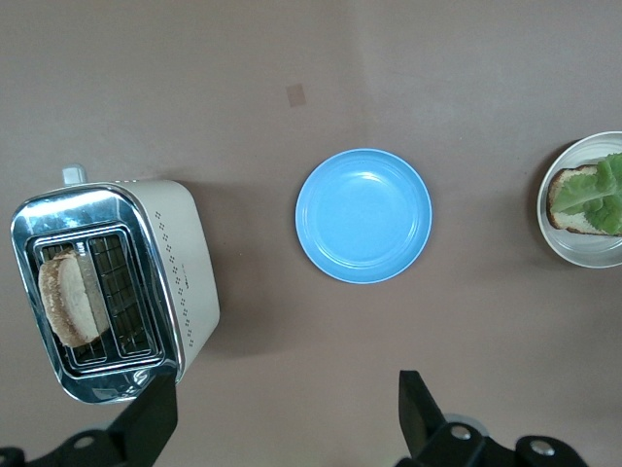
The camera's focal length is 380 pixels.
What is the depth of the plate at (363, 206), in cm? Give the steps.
Actual span ~ 20.0 cm
Opposite edges: (315, 264), (412, 167)
Apparent span = sqrt((412 - 315)**2 + (264 - 167)**2) = 137 px
Depth = focal length * actual span / apparent span = 380 * 20.0 / 137 = 55.5 cm
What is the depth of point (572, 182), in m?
0.534
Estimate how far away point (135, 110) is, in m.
0.552
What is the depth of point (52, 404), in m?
0.634
